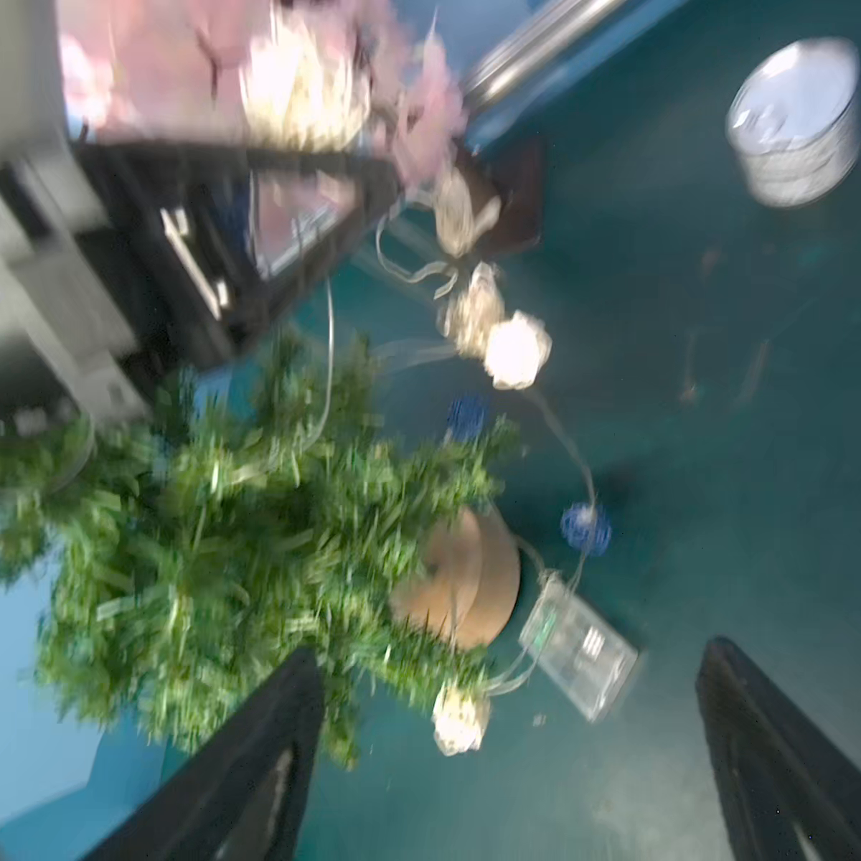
On which side, left or right, of the fingers is the silver can? right
How far forward must the end effector still travel before its fingertips come level with the silver can? 301 millimeters
How far is the fingertip position from the blue ball located at (587, 527)? 304 millimeters
